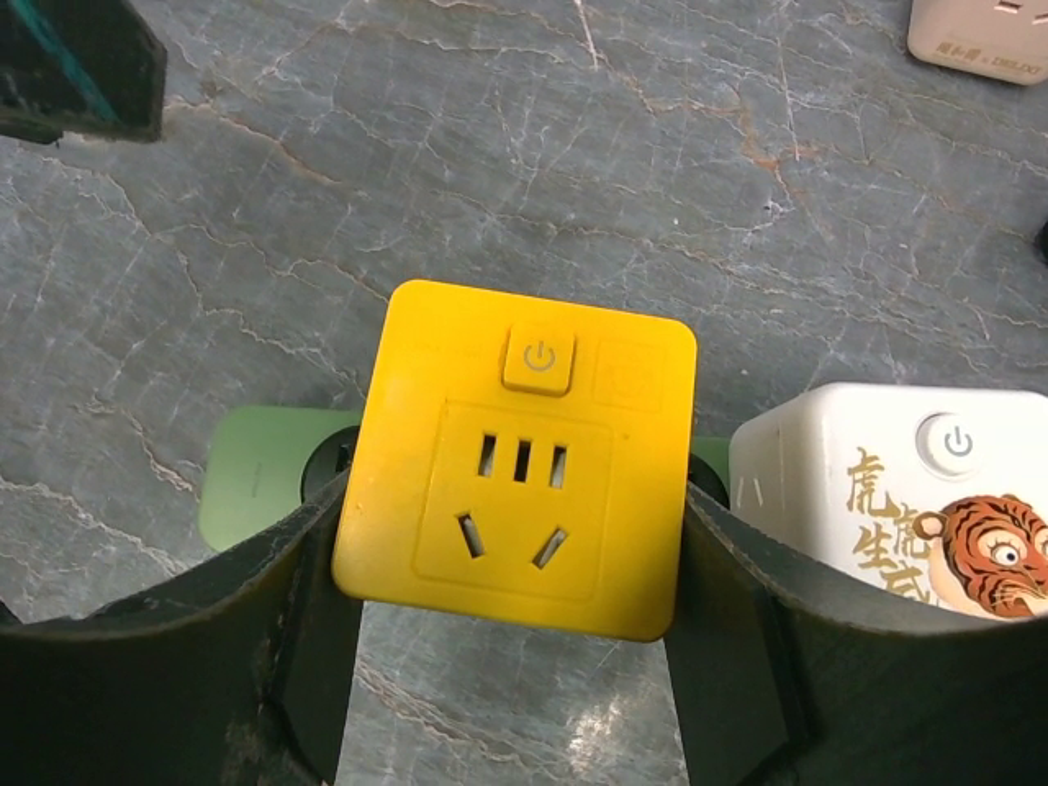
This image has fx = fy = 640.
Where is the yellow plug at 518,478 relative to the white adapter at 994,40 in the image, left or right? left
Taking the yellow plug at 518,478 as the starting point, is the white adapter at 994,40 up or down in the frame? up
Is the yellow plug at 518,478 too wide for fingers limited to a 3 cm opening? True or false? true
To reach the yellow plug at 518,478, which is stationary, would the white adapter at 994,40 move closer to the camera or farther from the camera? closer
